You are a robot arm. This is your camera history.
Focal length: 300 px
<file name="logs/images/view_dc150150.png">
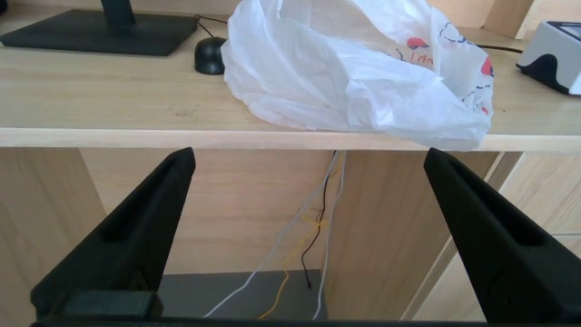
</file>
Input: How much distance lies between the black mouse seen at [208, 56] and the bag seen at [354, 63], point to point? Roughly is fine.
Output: 25 centimetres.
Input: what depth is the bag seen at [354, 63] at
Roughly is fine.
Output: 17 centimetres.
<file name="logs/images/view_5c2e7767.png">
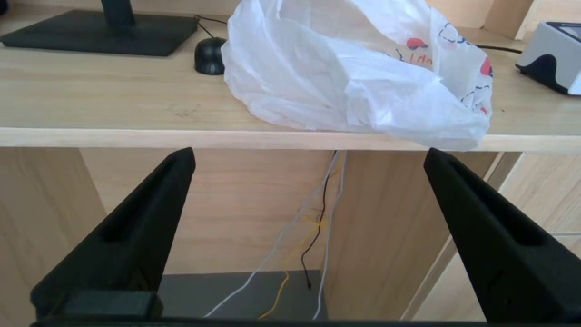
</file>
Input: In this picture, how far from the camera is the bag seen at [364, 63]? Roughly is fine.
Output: 17 centimetres.
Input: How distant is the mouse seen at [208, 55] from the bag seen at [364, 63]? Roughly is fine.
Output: 25 centimetres.
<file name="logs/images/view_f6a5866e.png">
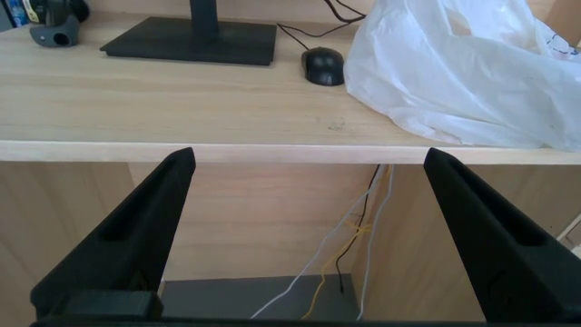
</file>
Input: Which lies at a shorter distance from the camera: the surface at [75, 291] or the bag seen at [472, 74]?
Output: The surface at [75, 291].
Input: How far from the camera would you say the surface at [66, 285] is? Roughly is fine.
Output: 7 centimetres.
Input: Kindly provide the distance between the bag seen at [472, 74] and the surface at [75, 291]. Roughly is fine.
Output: 28 centimetres.
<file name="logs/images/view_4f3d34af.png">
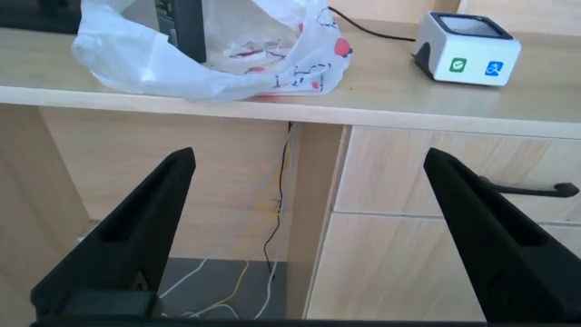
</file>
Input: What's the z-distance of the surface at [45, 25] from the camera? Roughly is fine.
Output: 46 centimetres.
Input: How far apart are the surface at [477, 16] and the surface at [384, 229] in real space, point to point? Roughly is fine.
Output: 32 centimetres.
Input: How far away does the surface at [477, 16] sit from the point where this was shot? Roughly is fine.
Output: 40 centimetres.
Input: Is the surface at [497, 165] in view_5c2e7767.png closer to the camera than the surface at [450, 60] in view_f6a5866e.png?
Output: Nope.
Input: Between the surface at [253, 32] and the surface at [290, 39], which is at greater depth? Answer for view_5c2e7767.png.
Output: The surface at [253, 32].
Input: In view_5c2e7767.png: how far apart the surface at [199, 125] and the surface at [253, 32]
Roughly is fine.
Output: 10 centimetres.
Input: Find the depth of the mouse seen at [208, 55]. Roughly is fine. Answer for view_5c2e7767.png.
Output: 36 centimetres.
